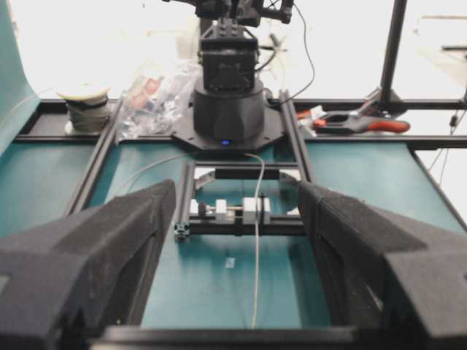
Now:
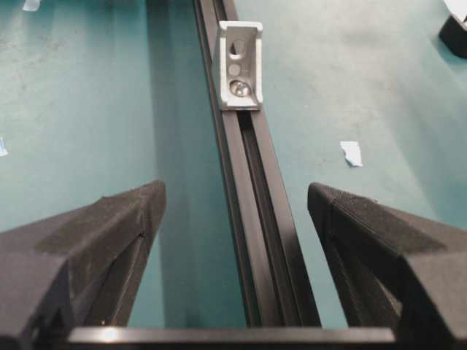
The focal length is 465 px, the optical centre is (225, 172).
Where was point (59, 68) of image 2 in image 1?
[250, 304]
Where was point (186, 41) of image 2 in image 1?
[314, 283]
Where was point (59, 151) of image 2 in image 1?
out of view
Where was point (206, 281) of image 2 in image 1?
out of view
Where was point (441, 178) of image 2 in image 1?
out of view
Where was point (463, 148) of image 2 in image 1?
out of view
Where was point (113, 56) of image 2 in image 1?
[276, 295]
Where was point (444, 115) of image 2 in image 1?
out of view
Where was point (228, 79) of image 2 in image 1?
hidden
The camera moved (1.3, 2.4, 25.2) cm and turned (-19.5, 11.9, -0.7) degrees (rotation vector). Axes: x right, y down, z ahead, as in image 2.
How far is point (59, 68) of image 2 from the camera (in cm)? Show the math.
In image 1: (250, 304)
Lens distortion: small
With the camera's turn undone = (250, 304) rotated by (19.5, -11.9, 0.7) degrees = (152, 142)
Shift in x = 152 - 59 = 93 px
Pixels from centre = 152 - 225 = -73 px
Depth = (focal length * move right - pixels from centre * move ahead) / shift = (465 * 1.3 - (-73) * 25.2) / 93 = (604.5 - (-1839.6)) / 93 = 2444.1 / 93 = 26.3 cm
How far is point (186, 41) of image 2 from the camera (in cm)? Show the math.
In image 1: (314, 283)
Lens distortion: small
With the camera's turn undone = (314, 283) rotated by (19.5, -11.9, 0.7) degrees = (214, 122)
Shift in y = 122 - 41 = 81 px
Pixels from centre = 122 - 172 = -50 px
Depth = (focal length * move down - pixels from centre * move ahead) / shift = (465 * 2.4 - (-50) * 25.2) / 81 = (1116 - (-1260)) / 81 = 2376 / 81 = 29.3 cm
